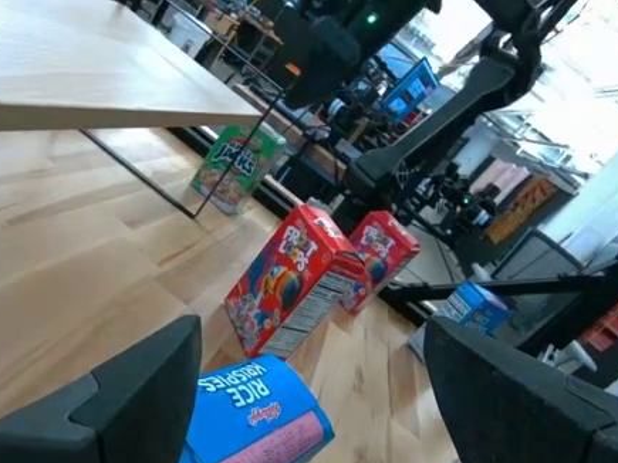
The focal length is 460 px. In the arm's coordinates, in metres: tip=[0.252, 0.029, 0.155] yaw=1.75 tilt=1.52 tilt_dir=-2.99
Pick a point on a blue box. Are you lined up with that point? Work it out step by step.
Blue box: at (260, 426)
Where the gripper would land if lowered vertically: (216, 457)
Offset right in the picture ≈ 0.012 m
Offset up in the picture ≈ 0.018 m
Picture right, in the arm's axes = (cos(yaw), sin(yaw)) = (cos(1.75), sin(1.75)) = (-0.178, 0.984)
Picture up, in the arm's axes = (-sin(yaw), cos(yaw)) = (-0.984, -0.178)
Move = offset right × picture right + offset up × picture up = 0.012 × (-0.178, 0.984) + 0.018 × (-0.984, -0.178) = (-0.020, 0.009) m
Goal = tip + move = (0.252, 0.029) + (-0.020, 0.009) = (0.232, 0.038) m
Distance to move = √((-0.020)² + 0.009²) = 0.022 m
Lined up (within 0.02 m)? 0.022 ≥ 0.02, so no
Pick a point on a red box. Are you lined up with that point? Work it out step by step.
Red box: at (304, 270)
Where the gripper would land if lowered vertically: (216, 457)
Offset right in the picture ≈ 0.064 m
Offset up in the picture ≈ 0.246 m
Picture right, in the arm's axes = (cos(yaw), sin(yaw)) = (cos(1.75), sin(1.75)) = (-0.178, 0.984)
Picture up, in the arm's axes = (-sin(yaw), cos(yaw)) = (-0.984, -0.178)
Move = offset right × picture right + offset up × picture up = 0.064 × (-0.178, 0.984) + 0.246 × (-0.984, -0.178) = (-0.253, 0.019) m
Goal = tip + move = (0.252, 0.029) + (-0.253, 0.019) = (-0.001, 0.048) m
Distance to move = √((-0.253)² + 0.019²) = 0.254 m
Lined up (within 0.02 m)? 0.254 ≥ 0.02, so no
